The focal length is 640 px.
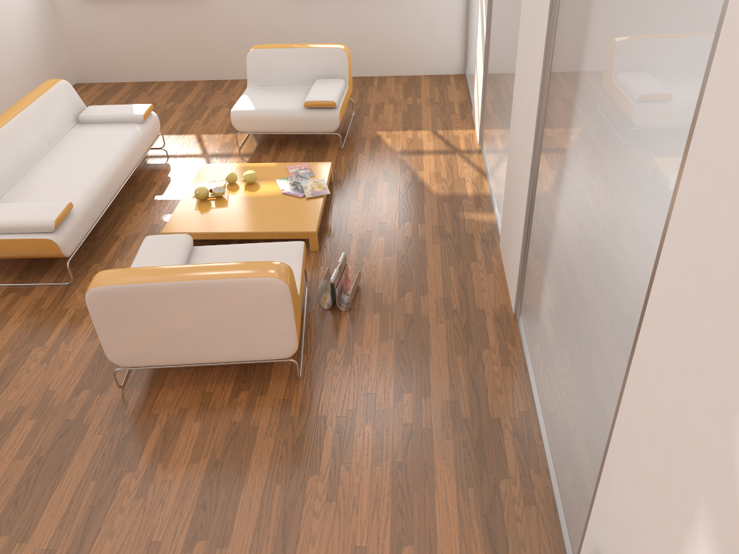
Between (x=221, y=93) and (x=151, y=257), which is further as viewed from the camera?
(x=221, y=93)

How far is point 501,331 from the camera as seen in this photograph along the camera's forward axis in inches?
135

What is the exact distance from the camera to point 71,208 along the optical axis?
393 centimetres

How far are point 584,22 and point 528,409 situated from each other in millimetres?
1682

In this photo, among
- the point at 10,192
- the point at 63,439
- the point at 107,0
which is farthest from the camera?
the point at 107,0

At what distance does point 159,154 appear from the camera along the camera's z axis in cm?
546

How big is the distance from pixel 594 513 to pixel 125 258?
3.26m

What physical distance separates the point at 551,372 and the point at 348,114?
3993 millimetres

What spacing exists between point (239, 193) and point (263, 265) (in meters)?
1.78

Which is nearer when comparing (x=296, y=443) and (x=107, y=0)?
(x=296, y=443)

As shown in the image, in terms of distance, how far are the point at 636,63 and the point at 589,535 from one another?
141 cm

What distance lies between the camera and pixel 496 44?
433cm

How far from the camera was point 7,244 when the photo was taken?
376 centimetres

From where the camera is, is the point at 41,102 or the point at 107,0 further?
the point at 107,0

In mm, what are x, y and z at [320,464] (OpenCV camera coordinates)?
(-213, 810, 2759)

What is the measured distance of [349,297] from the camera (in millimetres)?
3701

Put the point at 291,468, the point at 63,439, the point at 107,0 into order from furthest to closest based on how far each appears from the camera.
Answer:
the point at 107,0, the point at 63,439, the point at 291,468

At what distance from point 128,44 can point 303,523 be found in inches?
235

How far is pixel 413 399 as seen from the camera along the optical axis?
3041 mm

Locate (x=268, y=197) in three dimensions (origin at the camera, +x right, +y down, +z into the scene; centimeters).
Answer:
(-70, -55, 443)

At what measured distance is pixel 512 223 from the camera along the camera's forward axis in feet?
11.6

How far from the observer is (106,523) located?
257cm

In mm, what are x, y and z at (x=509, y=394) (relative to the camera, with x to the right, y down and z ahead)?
(668, 558, 3046)
